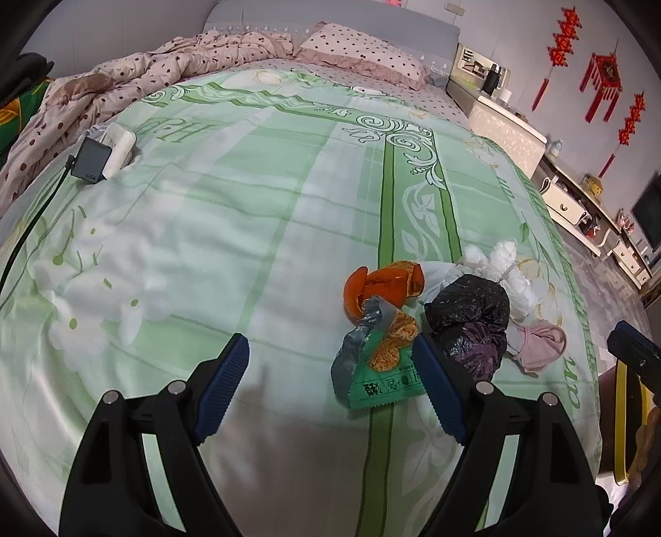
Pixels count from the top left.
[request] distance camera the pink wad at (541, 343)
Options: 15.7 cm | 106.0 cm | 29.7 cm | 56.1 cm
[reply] 15.7 cm
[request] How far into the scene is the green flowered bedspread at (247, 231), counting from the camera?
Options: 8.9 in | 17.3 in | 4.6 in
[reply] 8.9 in
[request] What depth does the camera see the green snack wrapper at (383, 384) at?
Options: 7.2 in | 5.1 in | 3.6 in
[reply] 5.1 in
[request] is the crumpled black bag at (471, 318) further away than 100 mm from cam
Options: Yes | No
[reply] Yes
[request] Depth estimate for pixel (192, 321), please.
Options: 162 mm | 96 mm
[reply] 162 mm
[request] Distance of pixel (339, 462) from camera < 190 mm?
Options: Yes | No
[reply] Yes
